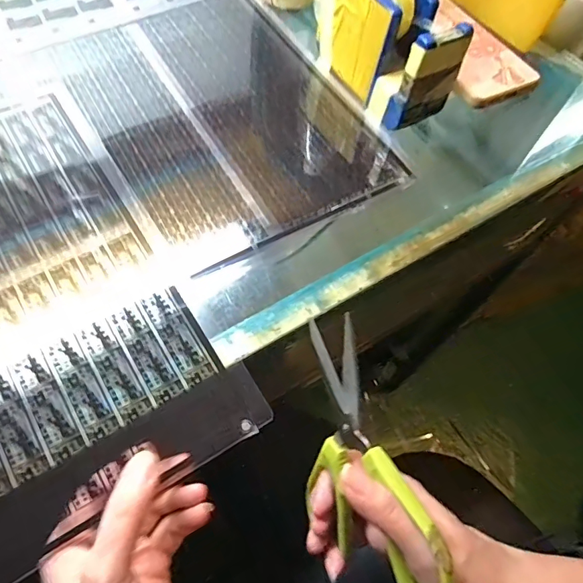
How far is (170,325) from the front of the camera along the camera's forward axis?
0.290 metres

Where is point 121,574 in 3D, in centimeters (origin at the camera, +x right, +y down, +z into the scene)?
(-8.1, 13.5, 20.7)

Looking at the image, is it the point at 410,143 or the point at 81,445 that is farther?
the point at 410,143

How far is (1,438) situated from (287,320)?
0.613 ft

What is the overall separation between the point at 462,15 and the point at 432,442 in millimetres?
860

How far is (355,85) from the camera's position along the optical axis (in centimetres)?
41.7

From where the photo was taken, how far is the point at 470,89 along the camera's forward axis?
1.410 ft

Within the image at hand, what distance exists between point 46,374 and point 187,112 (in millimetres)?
248

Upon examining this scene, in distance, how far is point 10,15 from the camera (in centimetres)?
44.5

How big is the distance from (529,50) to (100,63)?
422 mm

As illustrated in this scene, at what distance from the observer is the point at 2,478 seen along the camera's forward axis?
23.5cm

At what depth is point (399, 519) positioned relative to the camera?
236 mm

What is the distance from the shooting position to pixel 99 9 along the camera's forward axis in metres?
0.461

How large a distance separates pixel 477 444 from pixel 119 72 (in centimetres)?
104.6

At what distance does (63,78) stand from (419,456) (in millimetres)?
576

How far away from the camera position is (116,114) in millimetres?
383

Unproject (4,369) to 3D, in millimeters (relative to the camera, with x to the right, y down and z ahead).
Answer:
(-174, 47, 259)

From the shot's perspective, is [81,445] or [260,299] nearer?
[81,445]

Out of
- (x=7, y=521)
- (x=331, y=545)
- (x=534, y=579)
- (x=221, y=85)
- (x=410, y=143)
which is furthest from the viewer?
(x=410, y=143)

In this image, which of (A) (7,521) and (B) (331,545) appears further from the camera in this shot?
(B) (331,545)

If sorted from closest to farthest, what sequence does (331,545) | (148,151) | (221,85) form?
(331,545)
(148,151)
(221,85)

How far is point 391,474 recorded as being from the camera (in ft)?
0.818

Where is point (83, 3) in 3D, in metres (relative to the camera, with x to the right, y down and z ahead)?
(-0.216, -0.297, 0.462)
